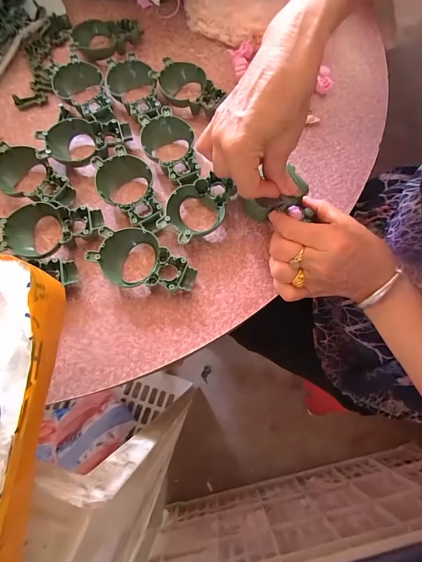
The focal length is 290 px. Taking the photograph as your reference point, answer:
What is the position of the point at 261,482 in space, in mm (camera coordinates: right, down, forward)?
(157, 629, 892)

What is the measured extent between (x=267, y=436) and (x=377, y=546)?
1.580ft

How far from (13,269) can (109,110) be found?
0.940ft

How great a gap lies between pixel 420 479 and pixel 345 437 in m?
0.206

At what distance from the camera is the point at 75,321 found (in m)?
0.281

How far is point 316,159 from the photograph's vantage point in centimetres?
34.3

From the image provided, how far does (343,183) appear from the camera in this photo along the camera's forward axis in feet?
1.089

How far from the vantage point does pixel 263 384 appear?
3.330 ft

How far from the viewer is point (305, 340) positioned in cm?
48.7

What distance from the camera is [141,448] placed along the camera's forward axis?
246 mm

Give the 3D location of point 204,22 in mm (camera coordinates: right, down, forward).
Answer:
(-9, -370, 409)

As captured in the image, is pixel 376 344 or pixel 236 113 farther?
pixel 376 344

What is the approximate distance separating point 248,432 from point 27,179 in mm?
951

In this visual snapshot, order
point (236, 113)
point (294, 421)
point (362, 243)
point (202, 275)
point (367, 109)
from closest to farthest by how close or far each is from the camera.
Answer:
point (236, 113)
point (362, 243)
point (202, 275)
point (367, 109)
point (294, 421)

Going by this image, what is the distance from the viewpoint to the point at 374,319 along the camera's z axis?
0.285 metres

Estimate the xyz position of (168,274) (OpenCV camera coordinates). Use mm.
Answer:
(-43, -6, 293)

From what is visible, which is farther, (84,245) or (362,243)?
(84,245)

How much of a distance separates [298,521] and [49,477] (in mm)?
723

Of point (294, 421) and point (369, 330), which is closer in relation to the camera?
point (369, 330)

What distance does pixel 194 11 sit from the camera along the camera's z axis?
414 millimetres

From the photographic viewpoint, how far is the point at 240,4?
38.2cm

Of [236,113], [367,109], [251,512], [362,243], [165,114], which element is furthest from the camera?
[251,512]

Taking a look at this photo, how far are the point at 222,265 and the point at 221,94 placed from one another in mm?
217
